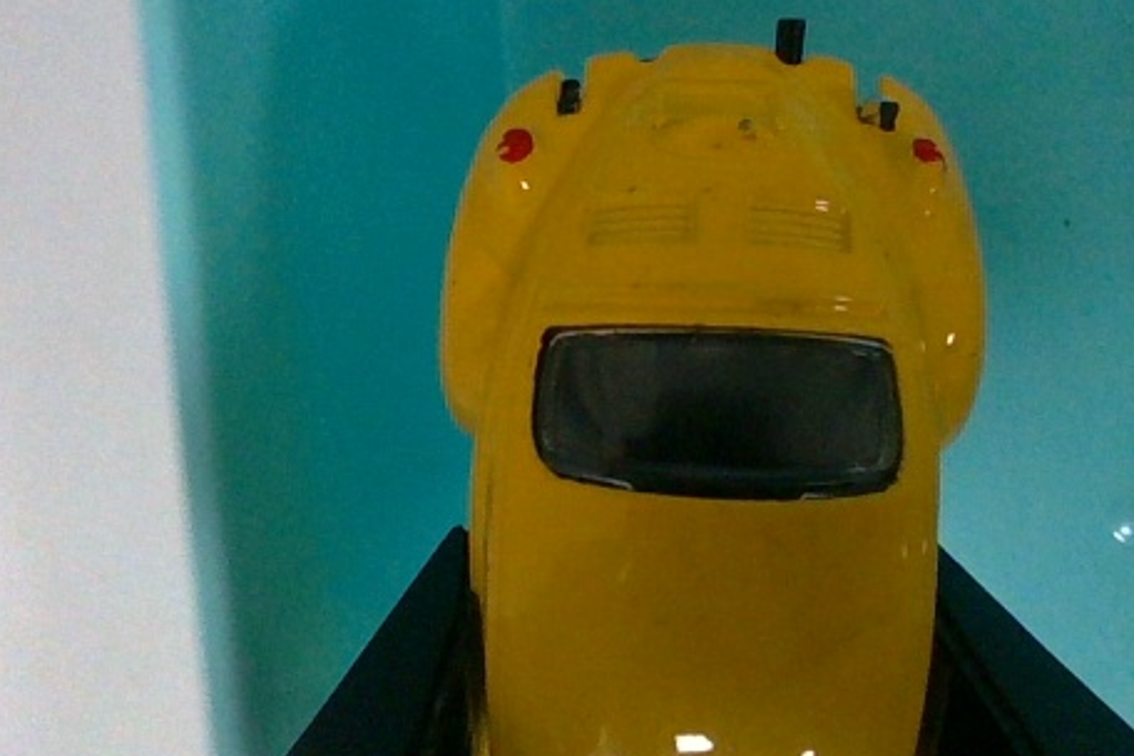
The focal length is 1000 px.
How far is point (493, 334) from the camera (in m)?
0.081
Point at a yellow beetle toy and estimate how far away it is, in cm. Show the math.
Position in the image: (705, 463)
Edge pixels: (476, 465), (938, 465)
Span in pixels = 938 − 476 = 462 px
Actual span ≈ 3.5 cm
Distance = focal length × actual span / span in pixels = 1000 × 3.5 / 462 = 7.6 cm
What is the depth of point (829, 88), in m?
0.083
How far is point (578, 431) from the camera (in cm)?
7.3
